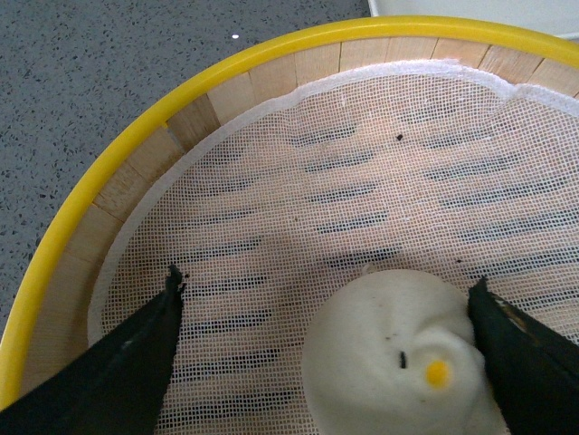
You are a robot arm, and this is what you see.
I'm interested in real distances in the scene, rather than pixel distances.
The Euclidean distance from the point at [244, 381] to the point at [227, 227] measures 55 mm.
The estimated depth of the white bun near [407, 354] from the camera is 83 mm.
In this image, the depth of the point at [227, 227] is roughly 139 mm.
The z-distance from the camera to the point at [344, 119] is 146 mm.
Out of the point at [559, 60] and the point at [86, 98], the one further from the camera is the point at [86, 98].
